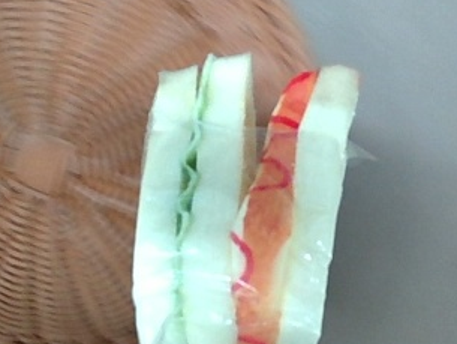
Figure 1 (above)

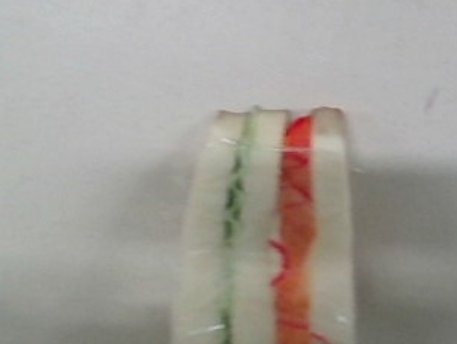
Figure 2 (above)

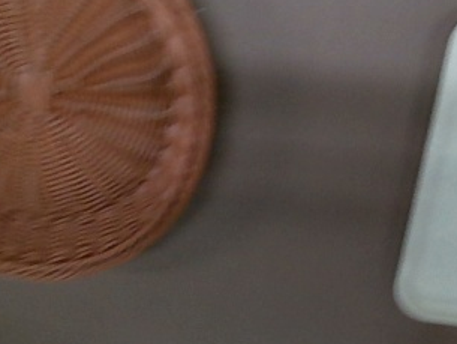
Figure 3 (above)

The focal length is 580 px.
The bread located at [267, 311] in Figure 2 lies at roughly 0.156m from the camera.
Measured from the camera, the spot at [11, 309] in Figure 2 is 0.227m away.
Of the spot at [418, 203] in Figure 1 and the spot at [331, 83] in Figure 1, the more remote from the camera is the spot at [418, 203] in Figure 1.
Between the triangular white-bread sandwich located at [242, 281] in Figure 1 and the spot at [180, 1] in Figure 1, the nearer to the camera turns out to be the triangular white-bread sandwich located at [242, 281] in Figure 1.
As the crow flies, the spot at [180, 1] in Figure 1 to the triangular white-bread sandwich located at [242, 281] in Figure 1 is 0.195m.
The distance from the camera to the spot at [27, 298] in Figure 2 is 0.227m.
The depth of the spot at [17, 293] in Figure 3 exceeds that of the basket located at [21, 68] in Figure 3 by 0.086m.
